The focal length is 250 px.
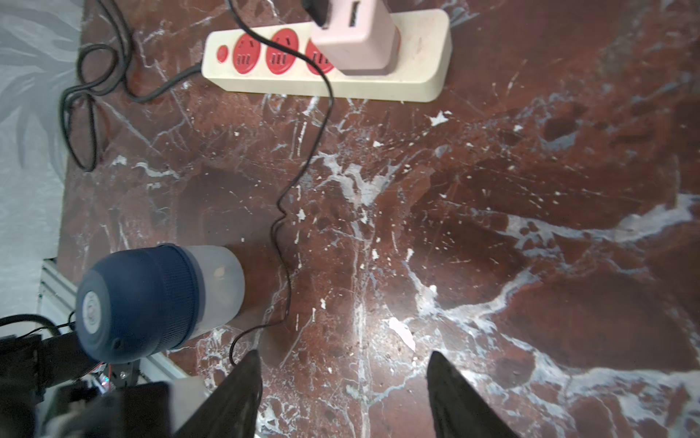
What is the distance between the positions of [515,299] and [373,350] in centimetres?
11.3

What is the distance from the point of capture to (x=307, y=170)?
0.241 m

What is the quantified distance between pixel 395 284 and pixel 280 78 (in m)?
0.195

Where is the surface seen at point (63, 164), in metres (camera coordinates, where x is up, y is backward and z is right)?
(0.114, -0.537, -0.608)

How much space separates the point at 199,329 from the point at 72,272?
0.467m

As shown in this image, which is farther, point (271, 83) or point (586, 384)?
point (271, 83)

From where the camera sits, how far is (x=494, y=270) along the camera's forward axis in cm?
17.0

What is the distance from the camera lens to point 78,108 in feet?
1.548

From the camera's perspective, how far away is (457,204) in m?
0.182

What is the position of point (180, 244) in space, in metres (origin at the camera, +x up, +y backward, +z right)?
(-0.029, -0.327, -0.215)

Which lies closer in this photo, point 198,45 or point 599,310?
point 599,310

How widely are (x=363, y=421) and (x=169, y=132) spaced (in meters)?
0.400

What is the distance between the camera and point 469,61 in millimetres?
180

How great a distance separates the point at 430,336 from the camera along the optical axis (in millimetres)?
188

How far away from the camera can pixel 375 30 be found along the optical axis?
13.6 cm

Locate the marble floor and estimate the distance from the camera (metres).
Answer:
(493, 189), 0.172 metres

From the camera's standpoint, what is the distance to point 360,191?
0.216 meters

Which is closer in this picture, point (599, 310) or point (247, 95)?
point (599, 310)
